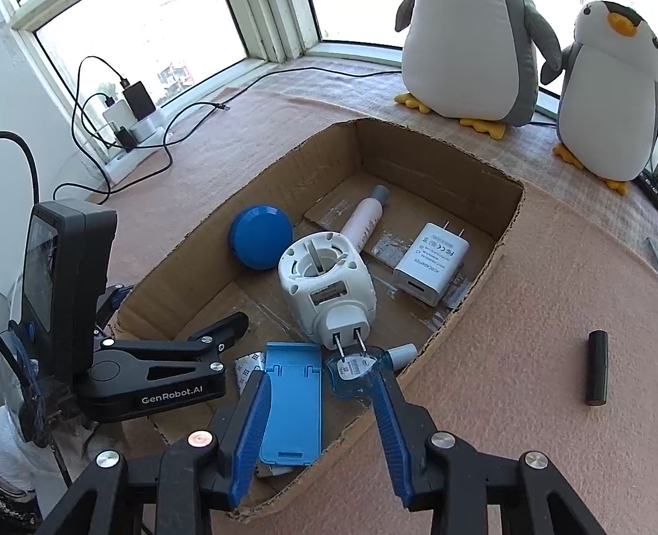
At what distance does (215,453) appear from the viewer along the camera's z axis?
68mm

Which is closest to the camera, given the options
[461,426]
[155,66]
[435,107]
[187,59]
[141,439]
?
[461,426]

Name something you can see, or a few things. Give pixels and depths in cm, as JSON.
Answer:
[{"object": "cardboard box", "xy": [444, 155], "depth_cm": 22.6}]

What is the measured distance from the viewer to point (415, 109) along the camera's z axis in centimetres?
37.6

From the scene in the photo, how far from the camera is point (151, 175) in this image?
0.406 m

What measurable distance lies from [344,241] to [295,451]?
5.14 inches

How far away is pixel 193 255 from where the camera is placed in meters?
0.224

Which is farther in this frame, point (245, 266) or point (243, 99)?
point (243, 99)

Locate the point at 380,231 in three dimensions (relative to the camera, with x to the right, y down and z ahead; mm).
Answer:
(41, -30, 257)

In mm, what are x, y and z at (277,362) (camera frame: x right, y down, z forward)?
(-33, 61, 199)

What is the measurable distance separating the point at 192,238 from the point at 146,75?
0.484m

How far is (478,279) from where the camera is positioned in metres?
0.151

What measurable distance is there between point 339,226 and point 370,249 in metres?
0.036

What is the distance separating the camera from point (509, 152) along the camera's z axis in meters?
0.302

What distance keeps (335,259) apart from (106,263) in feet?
0.435

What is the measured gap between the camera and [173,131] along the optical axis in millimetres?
485

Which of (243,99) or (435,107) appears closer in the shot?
(435,107)

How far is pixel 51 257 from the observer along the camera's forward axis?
0.326ft
